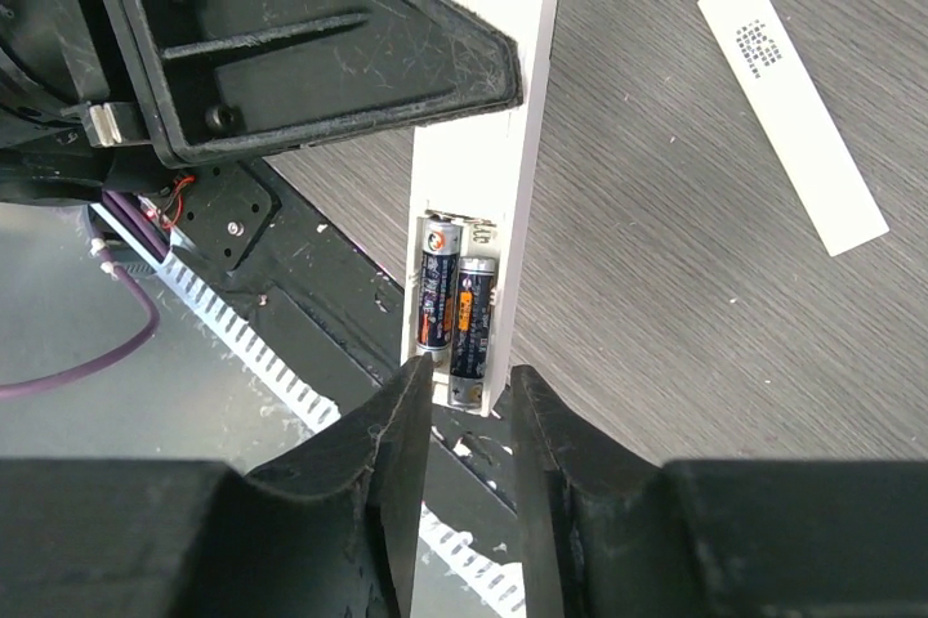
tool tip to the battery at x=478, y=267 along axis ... 0.022 meters
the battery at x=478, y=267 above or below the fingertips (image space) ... above
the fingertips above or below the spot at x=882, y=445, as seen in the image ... above
